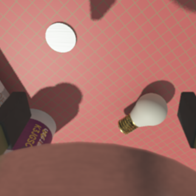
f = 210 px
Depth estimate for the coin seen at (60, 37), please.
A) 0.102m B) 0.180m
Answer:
B
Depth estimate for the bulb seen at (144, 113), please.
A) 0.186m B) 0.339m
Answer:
A
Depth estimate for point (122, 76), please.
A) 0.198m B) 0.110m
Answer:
A
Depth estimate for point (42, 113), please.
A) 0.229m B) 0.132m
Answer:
A
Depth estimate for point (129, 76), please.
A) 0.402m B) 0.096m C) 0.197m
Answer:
C
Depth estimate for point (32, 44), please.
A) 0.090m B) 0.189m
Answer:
B
